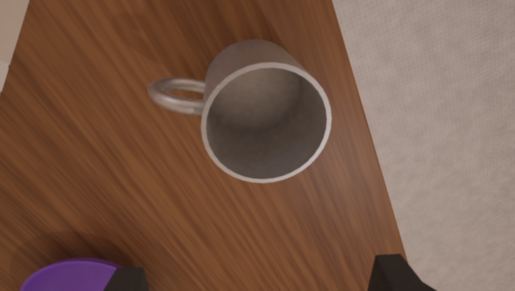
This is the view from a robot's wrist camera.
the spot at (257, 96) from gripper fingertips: 6.8 in
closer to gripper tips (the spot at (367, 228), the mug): the mug
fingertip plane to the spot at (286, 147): 5.1 in
